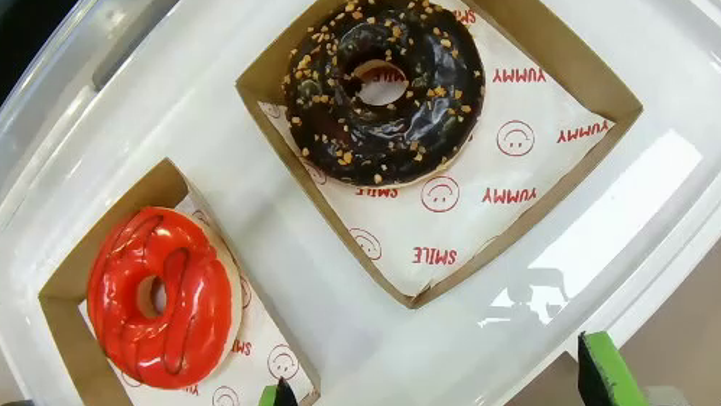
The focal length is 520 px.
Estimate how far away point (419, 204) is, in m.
0.233
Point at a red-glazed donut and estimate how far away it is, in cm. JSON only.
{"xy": [172, 348], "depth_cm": 23.2}
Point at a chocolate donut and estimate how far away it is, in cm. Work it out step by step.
Pixel: (398, 142)
Endpoints: (285, 99), (482, 79)
Apparent size = √((482 − 285)² + (99 − 79)²) = 198 px
Actual size ≈ 8.9 cm
Distance = focal length × actual size / apparent size = 520 × 8.9 / 198 = 23.4 cm
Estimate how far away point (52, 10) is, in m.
0.070
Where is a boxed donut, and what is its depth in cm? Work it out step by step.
Pixel: (554, 109)
Endpoints: (319, 209), (543, 4)
Apparent size = √((543 − 319)² + (209 − 4)²) = 304 px
Actual size ≈ 13.6 cm
Distance = focal length × actual size / apparent size = 520 × 13.6 / 304 = 23.3 cm
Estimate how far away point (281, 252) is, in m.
0.251
